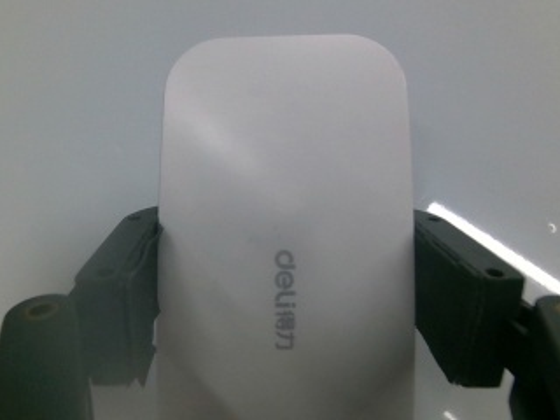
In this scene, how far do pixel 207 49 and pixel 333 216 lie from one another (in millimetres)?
50

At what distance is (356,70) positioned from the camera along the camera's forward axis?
91mm

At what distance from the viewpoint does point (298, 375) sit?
8.4 cm

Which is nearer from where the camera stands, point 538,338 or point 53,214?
point 538,338

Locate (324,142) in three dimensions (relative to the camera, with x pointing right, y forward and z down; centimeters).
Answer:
(1.0, 8.8, -1.5)

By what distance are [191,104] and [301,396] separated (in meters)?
0.071

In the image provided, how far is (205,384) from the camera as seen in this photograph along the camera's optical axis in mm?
84

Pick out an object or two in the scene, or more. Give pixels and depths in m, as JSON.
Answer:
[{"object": "eraser", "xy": [286, 237], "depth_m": 0.085}]

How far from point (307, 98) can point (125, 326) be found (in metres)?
0.063

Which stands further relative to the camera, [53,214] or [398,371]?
[53,214]

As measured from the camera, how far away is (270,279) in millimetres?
85

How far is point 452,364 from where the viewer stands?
79 millimetres

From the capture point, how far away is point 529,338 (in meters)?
0.068

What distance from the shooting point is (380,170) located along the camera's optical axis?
88 mm

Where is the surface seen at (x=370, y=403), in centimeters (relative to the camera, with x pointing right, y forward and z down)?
(1.9, 8.4, 4.2)

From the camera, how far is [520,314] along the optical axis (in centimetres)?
7.3

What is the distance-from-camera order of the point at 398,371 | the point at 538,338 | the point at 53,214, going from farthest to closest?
1. the point at 53,214
2. the point at 398,371
3. the point at 538,338

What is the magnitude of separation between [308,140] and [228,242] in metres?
0.030
